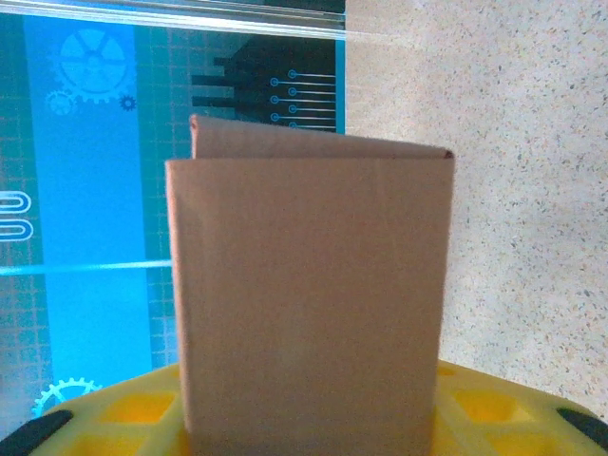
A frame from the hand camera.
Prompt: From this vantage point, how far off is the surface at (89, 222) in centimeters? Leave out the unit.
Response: 74.1

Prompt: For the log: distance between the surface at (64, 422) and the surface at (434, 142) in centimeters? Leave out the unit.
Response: 43.7

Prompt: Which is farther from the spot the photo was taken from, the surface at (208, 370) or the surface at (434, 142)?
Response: surface at (434, 142)

